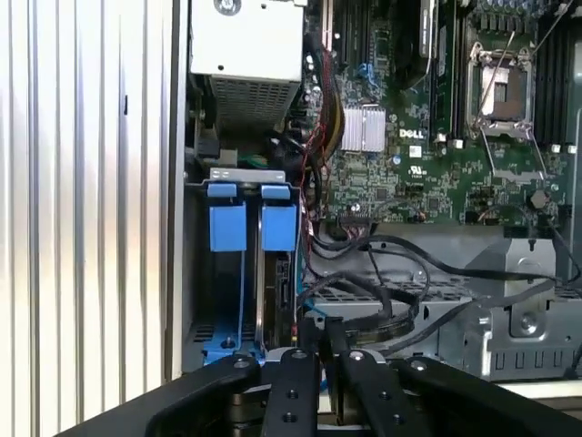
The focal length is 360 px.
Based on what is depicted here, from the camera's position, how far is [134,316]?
0.351m

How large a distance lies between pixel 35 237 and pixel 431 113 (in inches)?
15.88

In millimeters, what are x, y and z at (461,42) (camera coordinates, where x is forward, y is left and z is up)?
(368, -177, 187)

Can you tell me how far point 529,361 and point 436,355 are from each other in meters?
0.088

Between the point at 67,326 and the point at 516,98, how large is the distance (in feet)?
1.683

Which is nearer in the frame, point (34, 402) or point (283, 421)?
point (283, 421)

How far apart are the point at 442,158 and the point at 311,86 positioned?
6.13 inches

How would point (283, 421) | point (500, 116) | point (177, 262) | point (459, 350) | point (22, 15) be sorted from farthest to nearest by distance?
point (500, 116) → point (22, 15) → point (459, 350) → point (177, 262) → point (283, 421)

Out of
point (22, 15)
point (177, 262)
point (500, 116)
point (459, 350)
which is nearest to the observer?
point (177, 262)

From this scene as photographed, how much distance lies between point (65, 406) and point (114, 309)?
10.1 centimetres

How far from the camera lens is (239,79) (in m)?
0.202

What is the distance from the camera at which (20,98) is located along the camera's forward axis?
327mm

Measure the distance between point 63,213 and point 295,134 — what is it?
0.230 m

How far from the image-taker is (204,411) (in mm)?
96

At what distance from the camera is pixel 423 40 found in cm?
29.5

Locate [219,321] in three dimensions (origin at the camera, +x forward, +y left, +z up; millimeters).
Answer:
(301, 59, -82)

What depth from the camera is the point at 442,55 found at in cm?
35.1

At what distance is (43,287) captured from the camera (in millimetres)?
334

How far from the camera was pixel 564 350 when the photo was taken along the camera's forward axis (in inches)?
12.29

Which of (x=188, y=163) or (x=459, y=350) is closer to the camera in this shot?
(x=188, y=163)

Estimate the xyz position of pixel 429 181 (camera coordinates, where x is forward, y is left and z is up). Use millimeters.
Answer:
(375, -145, 43)

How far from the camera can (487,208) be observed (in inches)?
15.09

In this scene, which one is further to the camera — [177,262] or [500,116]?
[500,116]
